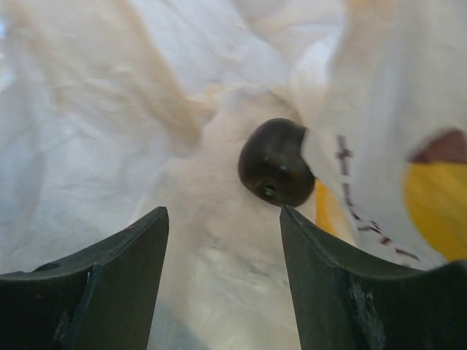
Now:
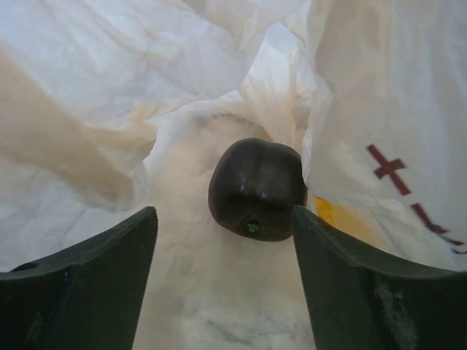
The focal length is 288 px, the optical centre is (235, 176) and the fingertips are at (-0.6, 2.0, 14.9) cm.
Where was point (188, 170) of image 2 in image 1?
[228, 137]
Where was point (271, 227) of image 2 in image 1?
[284, 193]
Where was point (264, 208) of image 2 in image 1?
[281, 177]
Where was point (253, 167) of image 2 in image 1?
[278, 143]
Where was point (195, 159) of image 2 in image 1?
[236, 128]
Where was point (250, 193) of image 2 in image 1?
[272, 163]
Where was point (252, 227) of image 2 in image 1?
[269, 191]
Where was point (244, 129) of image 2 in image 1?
[283, 110]
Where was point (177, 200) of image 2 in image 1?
[214, 160]
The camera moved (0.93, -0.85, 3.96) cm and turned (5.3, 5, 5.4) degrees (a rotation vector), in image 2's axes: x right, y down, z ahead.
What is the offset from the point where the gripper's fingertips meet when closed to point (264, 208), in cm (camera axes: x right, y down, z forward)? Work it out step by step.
Match in image 1: (281, 177)
Lens distortion: small
Without the rotation = (281, 177) rotated by (-5.3, -5, -5.4) degrees = (257, 200)
Disparity in y = 200 − 208 = -8 px, too small to triangulate
Depth by eye ≈ 16.5 cm
Right of the camera = (x − centre x) × depth ÷ focal length = (264 − 235) × 16.5 ÷ 288 = 1.7 cm
Down from the camera = (y − centre y) × depth ÷ focal length = (208 − 176) × 16.5 ÷ 288 = 1.8 cm
From the fingertips = (right, down, depth) − fingertips = (1.7, 1.8, 16.5) − (-0.6, 2.0, 14.9) = (2.3, -0.2, 1.6) cm
Between the fingers? maybe
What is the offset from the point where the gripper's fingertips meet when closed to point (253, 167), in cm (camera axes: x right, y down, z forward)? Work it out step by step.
Match in image 1: (278, 143)
Lens distortion: small
Without the rotation = (278, 143) rotated by (-5.3, -5, -5.4) degrees = (250, 167)
Disparity in x = 250 − 253 = -3 px, too small to triangulate
Depth by eye ≈ 16.9 cm
Right of the camera = (x − centre x) × depth ÷ focal length = (253 − 235) × 16.9 ÷ 288 = 1.1 cm
Down from the camera = (y − centre y) × depth ÷ focal length = (167 − 176) × 16.9 ÷ 288 = -0.5 cm
From the fingertips = (right, down, depth) − fingertips = (1.1, -0.5, 16.9) − (-0.6, 2.0, 14.9) = (1.7, -2.5, 2.0) cm
Between the fingers? no
